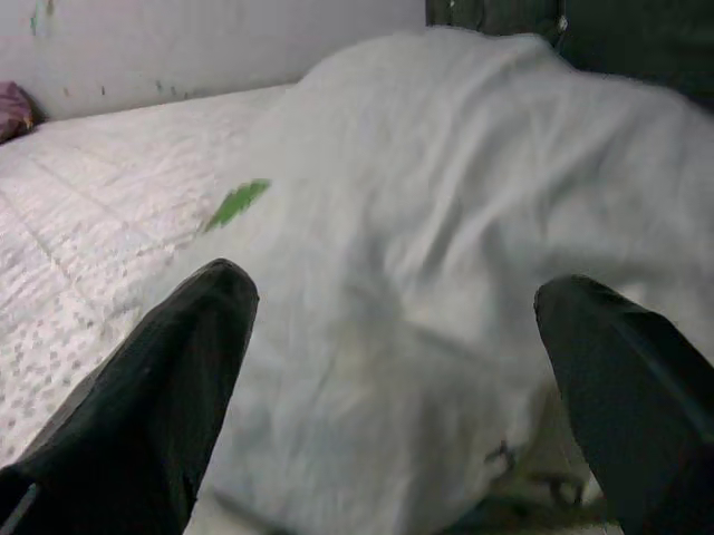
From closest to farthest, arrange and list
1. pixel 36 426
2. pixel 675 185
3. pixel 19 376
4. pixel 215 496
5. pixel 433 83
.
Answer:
pixel 675 185 → pixel 215 496 → pixel 433 83 → pixel 36 426 → pixel 19 376

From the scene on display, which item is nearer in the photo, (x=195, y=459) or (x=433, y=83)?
(x=195, y=459)

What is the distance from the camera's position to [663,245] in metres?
0.170

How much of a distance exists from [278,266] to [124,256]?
0.401 meters

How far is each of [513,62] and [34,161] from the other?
1.189 metres

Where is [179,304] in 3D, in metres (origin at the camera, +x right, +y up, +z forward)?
(-0.030, -0.007, 0.078)

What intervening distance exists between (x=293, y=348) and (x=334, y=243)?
0.164 feet

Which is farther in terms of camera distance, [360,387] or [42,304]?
[42,304]

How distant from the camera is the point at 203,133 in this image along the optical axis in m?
1.025

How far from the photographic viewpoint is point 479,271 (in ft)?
0.590

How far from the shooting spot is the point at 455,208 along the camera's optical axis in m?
0.193

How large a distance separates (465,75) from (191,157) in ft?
2.338

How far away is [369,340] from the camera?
0.621ft

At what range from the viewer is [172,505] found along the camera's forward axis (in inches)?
2.59

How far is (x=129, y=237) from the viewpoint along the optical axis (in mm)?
585

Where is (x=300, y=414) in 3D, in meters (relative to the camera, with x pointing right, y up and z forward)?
(-0.024, -0.065, 0.197)

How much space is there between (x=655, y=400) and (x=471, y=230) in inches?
4.96

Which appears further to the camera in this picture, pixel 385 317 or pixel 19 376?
pixel 19 376

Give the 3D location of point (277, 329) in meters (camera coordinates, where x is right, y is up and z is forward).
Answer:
(-0.036, -0.030, 0.207)

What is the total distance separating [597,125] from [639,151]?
22 mm

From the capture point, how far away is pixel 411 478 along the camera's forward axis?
0.610 feet

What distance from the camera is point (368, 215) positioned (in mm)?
209

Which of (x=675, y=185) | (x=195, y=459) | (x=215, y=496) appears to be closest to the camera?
(x=195, y=459)
